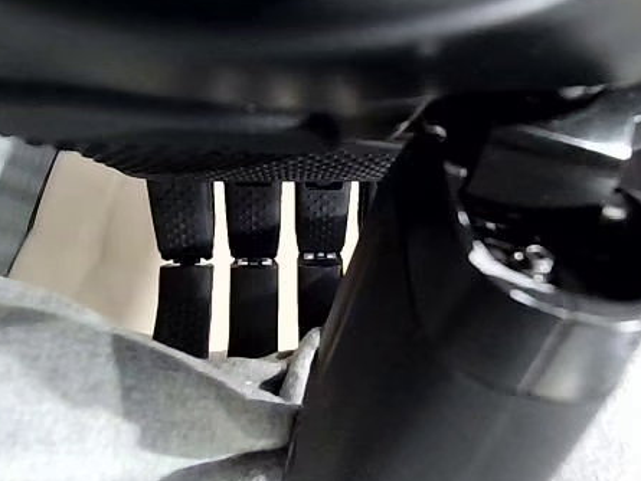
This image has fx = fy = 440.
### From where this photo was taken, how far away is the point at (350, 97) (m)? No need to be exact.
0.06 meters.

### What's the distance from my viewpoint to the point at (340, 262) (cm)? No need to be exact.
15 centimeters.

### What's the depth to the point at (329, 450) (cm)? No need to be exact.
8 centimeters.

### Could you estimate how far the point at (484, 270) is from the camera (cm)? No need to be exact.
6 centimeters.

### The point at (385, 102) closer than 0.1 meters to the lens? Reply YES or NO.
YES.

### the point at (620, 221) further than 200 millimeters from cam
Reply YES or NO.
NO.

